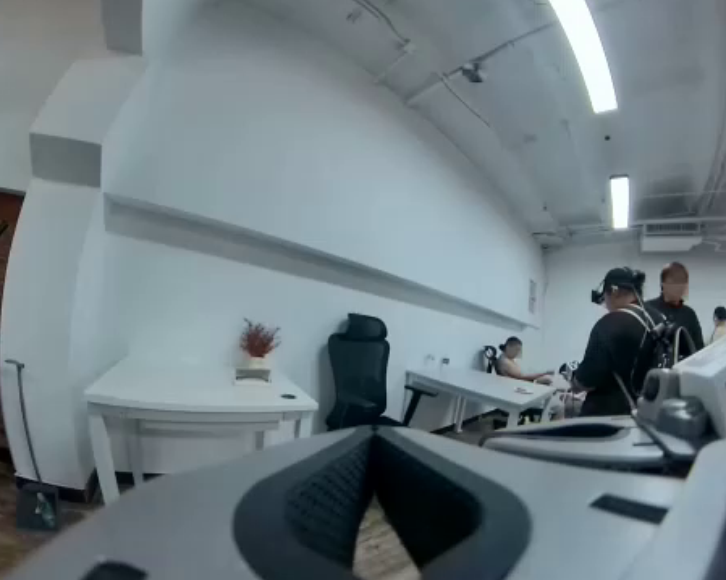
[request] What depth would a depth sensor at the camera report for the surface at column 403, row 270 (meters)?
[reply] 1.78
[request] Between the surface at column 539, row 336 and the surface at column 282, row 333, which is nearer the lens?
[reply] surface at column 282, row 333
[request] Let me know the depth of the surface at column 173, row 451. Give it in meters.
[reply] 0.96
